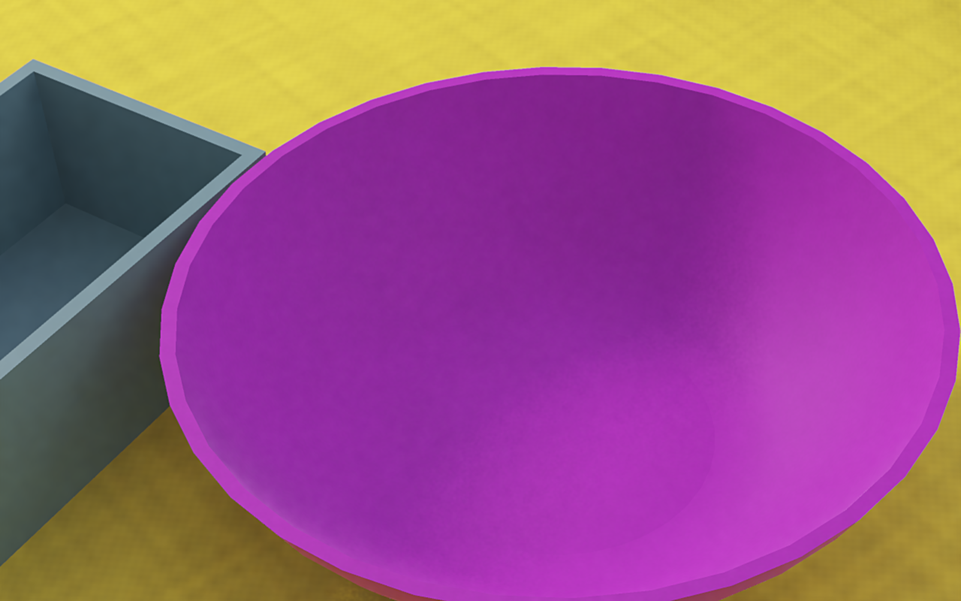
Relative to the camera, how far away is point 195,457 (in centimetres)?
39.1

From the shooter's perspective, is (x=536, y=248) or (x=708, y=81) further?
(x=708, y=81)

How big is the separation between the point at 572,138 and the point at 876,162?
8.6 centimetres

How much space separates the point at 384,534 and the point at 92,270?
0.11 m

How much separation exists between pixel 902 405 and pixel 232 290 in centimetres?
13.7

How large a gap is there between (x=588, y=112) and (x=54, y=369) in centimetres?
13.3

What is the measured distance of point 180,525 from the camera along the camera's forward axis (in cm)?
37.7

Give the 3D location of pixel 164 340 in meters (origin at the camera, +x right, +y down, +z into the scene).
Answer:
(-0.061, 0.008, 0.356)

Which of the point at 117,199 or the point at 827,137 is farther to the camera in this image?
the point at 117,199

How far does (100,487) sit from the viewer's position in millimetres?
386

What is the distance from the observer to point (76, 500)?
38.3 centimetres

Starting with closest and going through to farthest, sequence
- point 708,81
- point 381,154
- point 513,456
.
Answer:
point 513,456 < point 381,154 < point 708,81

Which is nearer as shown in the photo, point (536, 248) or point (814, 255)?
point (814, 255)

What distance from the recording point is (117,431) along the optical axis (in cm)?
38.9

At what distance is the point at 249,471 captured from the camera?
1.143 feet

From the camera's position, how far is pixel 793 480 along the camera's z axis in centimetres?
36.5

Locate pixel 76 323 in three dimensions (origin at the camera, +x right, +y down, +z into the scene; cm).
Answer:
(-8.0, 0.4, 36.4)

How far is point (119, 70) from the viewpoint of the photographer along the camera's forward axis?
0.50 meters

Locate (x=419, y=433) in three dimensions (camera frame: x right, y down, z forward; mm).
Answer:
(-13, 28, 388)

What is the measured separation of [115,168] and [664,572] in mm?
164

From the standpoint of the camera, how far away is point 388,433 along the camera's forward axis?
388 millimetres

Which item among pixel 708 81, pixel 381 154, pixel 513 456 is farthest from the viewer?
pixel 708 81

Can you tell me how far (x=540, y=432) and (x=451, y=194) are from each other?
6.3 centimetres
